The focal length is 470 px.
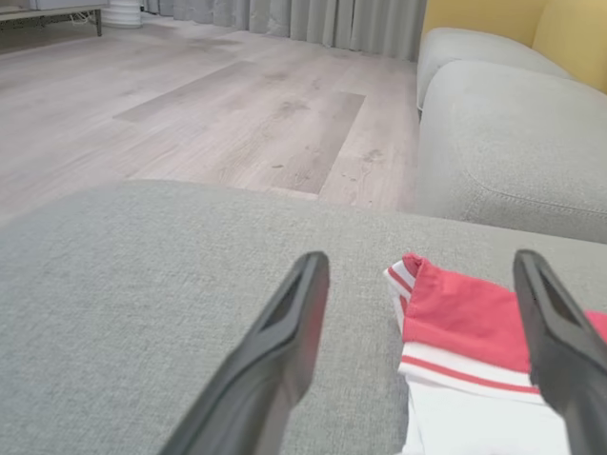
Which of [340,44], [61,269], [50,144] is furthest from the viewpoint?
[340,44]

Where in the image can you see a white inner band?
[475, 438]

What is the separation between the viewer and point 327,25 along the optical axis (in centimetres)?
347.8

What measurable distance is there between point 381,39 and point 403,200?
2.543 meters

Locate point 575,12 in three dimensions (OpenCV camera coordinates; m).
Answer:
(1.157, -0.943, 1.795)

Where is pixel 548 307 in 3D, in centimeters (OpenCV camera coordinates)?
(4.5, 1.5, 7.9)

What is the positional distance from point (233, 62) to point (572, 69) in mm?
1694

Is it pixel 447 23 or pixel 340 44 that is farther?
pixel 340 44

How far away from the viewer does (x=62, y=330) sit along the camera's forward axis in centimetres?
26.1

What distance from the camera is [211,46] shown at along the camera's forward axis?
9.620 feet

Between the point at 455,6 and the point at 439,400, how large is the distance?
9.504 feet

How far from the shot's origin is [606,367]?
0.064m

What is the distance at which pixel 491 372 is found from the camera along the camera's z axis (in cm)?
19.9

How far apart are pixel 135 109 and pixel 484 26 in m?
1.934

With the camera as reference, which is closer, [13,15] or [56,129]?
[56,129]

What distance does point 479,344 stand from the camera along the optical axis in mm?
209

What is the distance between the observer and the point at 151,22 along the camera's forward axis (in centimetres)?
340.1

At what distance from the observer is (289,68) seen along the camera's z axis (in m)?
2.642
